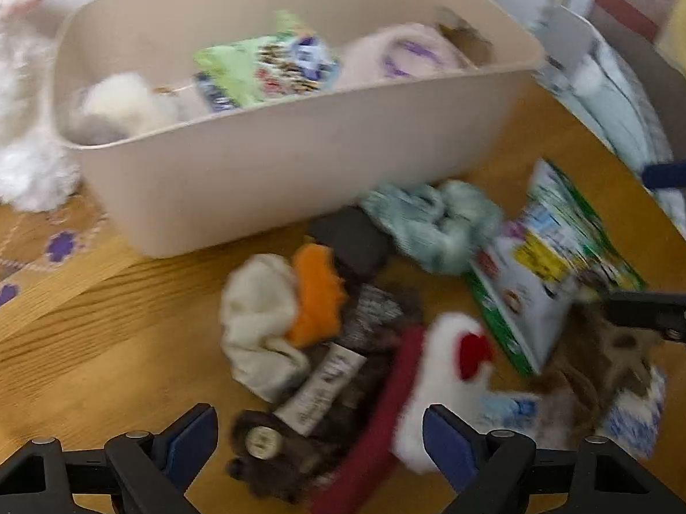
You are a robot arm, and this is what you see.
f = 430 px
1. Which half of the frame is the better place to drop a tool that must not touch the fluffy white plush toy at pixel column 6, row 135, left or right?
Right
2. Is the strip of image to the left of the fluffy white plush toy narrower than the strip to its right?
Yes
